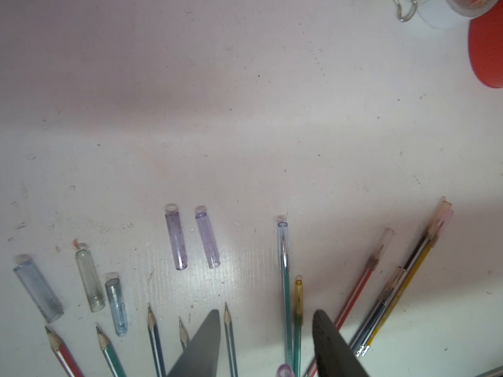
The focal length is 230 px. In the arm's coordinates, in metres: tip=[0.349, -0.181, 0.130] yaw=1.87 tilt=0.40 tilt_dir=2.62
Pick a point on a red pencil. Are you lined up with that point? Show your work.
Red pencil: pixel (59, 349)
Where the gripper would land: (227, 228)
Error right in the picture: about -0.139 m
Error up in the picture: about -0.084 m
Picture right, in the arm's axes = (cos(yaw), sin(yaw)) = (cos(1.87), sin(1.87)) = (-0.295, 0.956)
Picture up, in the arm's axes = (-sin(yaw), cos(yaw)) = (-0.956, -0.295)
Move = error right * picture right + error up * picture up = -0.139 * (-0.295, 0.956) + (-0.084) * (-0.956, -0.295) = (0.121, -0.108) m
New position = tip + move = (0.349, -0.181) + (0.121, -0.108) = (0.470, -0.289) m
Distance to move = sqrt(0.121^2 + (-0.108)^2) = 0.162 m
Lined up (within 0.02 m)? 0.162 >= 0.02, so no
